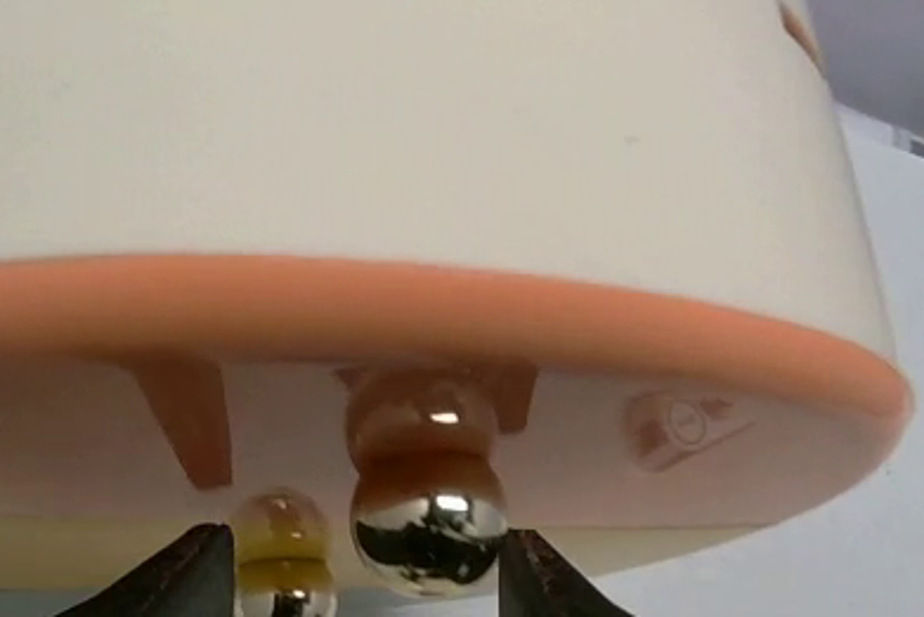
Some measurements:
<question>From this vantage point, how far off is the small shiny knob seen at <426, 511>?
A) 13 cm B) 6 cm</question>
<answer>A</answer>
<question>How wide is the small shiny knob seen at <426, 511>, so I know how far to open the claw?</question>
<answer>2 cm</answer>
